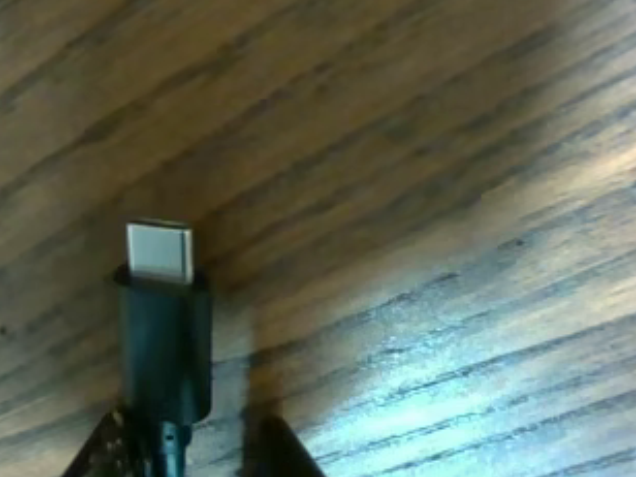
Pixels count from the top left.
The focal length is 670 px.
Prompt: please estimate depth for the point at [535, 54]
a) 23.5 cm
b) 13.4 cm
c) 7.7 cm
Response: c) 7.7 cm

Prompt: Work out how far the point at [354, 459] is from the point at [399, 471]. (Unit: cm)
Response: 0.7 cm

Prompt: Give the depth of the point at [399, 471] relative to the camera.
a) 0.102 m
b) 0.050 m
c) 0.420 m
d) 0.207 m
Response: a) 0.102 m

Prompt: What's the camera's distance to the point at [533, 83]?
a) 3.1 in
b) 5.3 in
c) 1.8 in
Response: a) 3.1 in

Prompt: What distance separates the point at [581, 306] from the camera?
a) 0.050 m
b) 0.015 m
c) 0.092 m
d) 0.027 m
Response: c) 0.092 m

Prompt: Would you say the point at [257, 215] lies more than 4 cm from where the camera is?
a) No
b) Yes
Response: b) Yes

